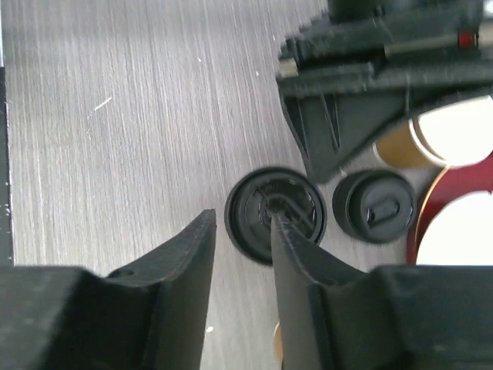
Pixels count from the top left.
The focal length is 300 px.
### Robot self-check: advance 32 centimeters in gripper direction; still short of the cup near (452, 135)? Reply YES or NO.
NO

### Determine the left-right offset of the red plate near (452, 184) from the fingertips. In cm, please.
Relative to the jaws, the side-to-side position of the red plate near (452, 184) is 27 centimeters right.

### what depth is the black lid near (271, 190) at
In cm, please.
The picture puts the black lid near (271, 190) at a depth of 25 centimeters.

### How far left or right of the fingertips is the cup near (452, 135)? In cm, please.
Taken left-right from the claw, the cup near (452, 135) is located 20 centimeters right.

